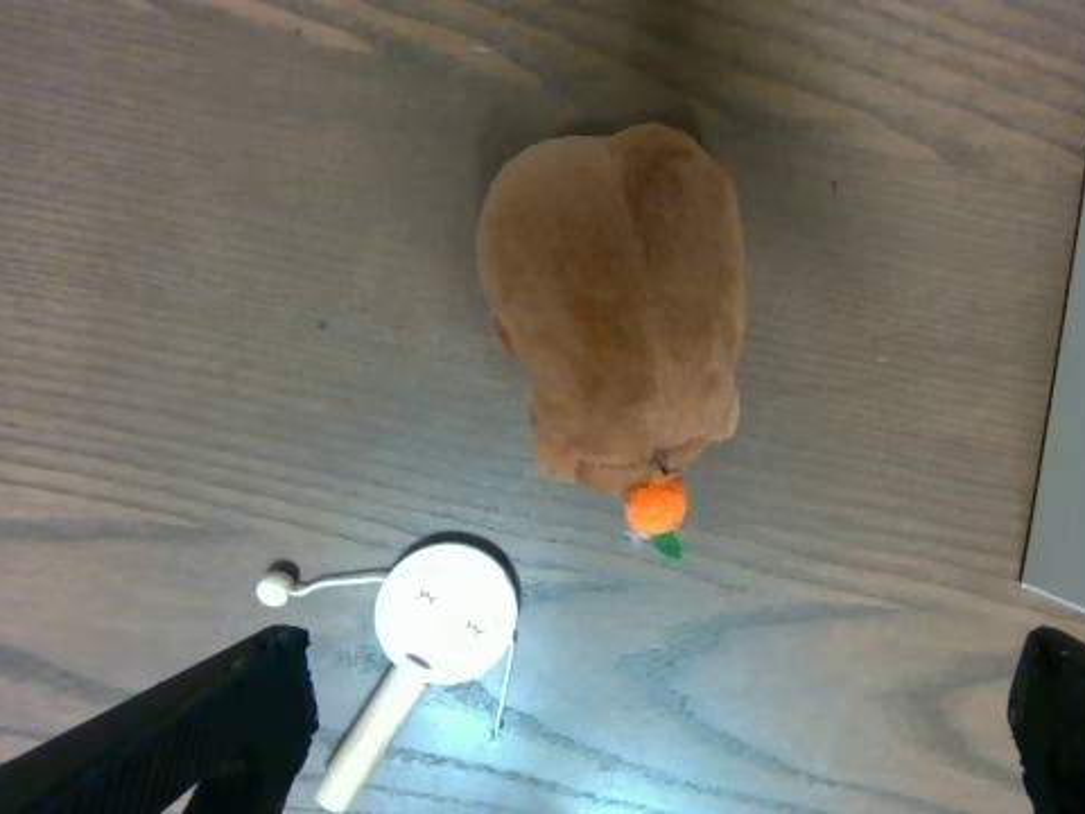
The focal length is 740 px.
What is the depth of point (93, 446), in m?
0.26
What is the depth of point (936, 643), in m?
0.30
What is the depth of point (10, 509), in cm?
25.8
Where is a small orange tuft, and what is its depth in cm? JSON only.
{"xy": [658, 496], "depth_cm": 23.5}
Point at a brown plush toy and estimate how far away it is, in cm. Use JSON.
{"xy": [609, 213], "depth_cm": 19.7}
